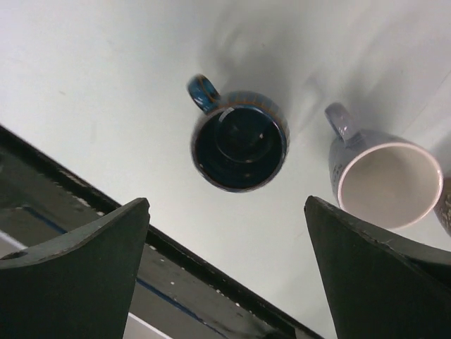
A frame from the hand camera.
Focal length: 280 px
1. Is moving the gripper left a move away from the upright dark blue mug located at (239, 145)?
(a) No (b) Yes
b
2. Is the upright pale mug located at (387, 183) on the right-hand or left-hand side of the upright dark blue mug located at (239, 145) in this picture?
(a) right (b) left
a
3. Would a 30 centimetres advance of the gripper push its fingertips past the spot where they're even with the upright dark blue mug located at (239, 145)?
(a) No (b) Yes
b
